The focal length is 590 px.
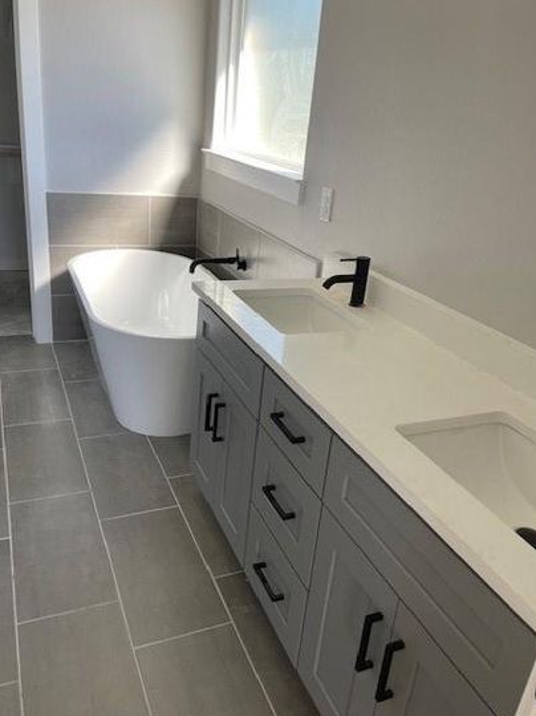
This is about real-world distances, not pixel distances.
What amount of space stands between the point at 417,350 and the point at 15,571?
1.41 metres

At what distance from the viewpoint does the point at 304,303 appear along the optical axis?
6.77 feet

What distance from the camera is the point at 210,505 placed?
2077mm

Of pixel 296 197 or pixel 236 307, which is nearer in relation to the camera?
pixel 236 307

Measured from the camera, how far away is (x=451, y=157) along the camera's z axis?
159cm

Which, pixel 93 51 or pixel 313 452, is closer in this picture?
pixel 313 452

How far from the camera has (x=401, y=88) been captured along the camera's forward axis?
69.7 inches

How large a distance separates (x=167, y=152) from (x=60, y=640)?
9.07 ft

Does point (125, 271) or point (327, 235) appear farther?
point (125, 271)

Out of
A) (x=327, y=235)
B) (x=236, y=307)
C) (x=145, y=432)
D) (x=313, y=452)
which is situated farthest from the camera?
(x=145, y=432)

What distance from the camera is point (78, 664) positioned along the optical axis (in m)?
1.56

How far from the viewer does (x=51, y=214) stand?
11.0 feet

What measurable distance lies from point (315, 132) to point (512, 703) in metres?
1.97

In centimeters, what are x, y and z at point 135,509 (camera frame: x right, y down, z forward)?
(-49, 56, 218)

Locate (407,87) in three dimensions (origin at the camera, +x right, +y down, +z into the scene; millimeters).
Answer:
(415, -803, 1741)

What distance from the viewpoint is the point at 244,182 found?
295 cm

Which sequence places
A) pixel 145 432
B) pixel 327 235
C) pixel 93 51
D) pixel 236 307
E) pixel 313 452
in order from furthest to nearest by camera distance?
pixel 93 51 → pixel 145 432 → pixel 327 235 → pixel 236 307 → pixel 313 452

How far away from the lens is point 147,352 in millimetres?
2427

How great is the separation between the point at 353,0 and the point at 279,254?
1001 millimetres

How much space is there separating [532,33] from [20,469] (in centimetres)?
222

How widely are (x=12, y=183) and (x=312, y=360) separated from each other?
3.97m

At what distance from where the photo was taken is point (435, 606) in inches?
37.1

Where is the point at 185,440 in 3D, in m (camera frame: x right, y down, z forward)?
(-0.38, 0.38, 2.67)
